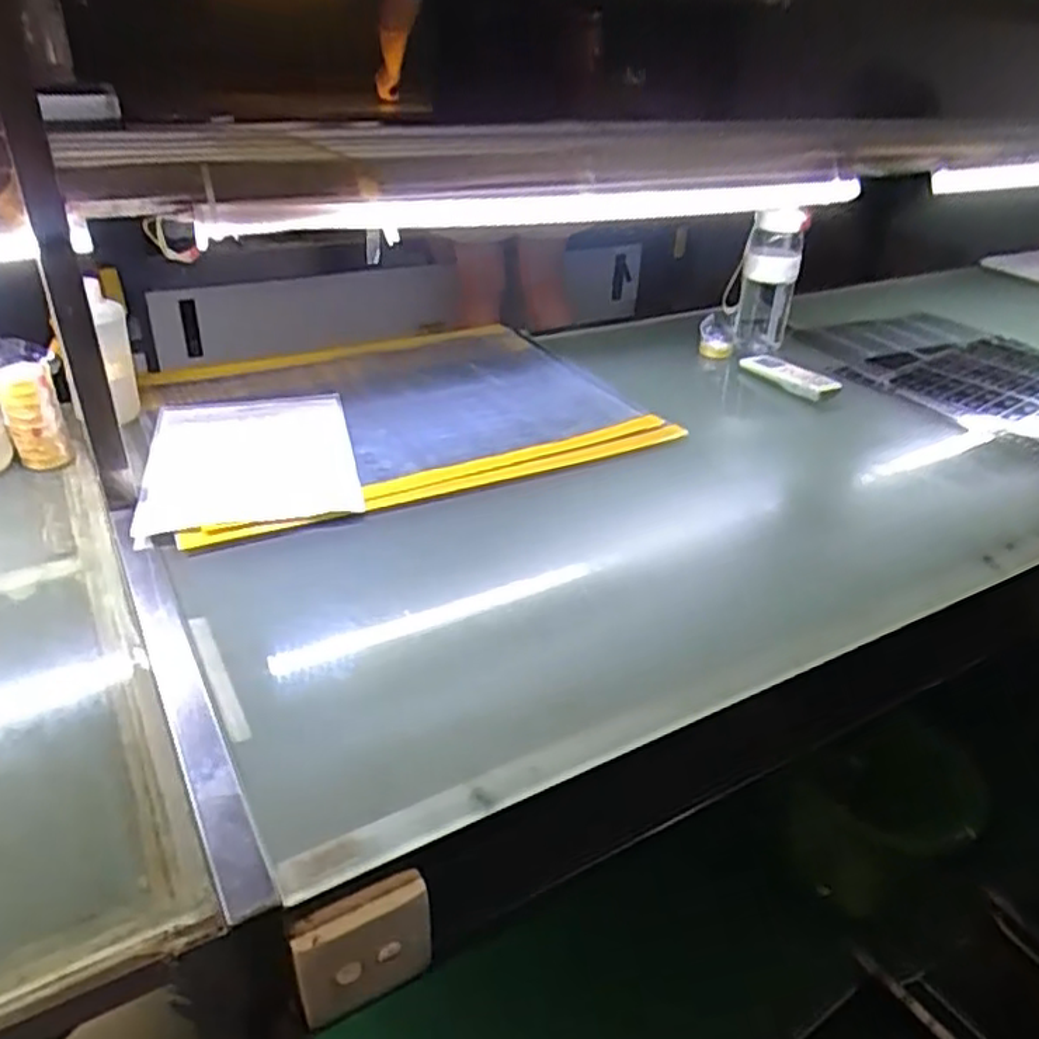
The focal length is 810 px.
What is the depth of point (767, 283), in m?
1.261
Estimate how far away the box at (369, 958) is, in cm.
51.7
